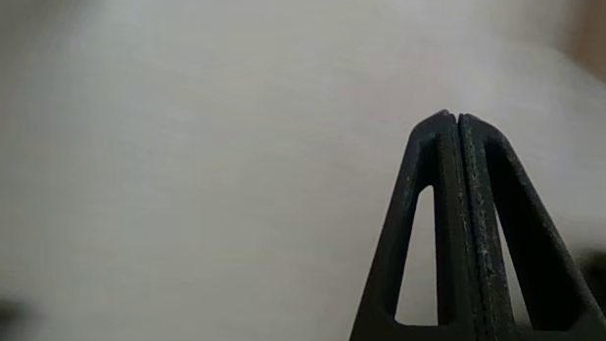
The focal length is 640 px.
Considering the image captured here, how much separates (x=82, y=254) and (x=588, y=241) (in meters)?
0.469

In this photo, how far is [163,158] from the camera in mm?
531

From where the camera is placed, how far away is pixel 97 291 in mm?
597

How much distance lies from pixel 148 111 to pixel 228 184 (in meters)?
0.088

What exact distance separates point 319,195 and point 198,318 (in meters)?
0.173

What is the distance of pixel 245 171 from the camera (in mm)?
541

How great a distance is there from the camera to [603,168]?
1.851 ft

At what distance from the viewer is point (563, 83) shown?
20.55 inches

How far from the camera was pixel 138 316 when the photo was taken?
2.013ft

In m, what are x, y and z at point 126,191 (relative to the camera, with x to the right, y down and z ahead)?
(-0.140, 0.017, 0.544)

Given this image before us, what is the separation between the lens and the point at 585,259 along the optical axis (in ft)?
1.972

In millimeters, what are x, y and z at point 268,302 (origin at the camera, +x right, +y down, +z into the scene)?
(-30, 125, 614)

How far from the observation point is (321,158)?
1.771 feet

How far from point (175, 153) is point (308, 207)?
120 millimetres

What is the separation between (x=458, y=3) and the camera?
0.485 m

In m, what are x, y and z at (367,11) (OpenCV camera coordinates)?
(0.050, -0.121, 0.484)

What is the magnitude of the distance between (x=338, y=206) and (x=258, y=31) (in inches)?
6.61

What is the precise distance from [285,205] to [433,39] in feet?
0.620
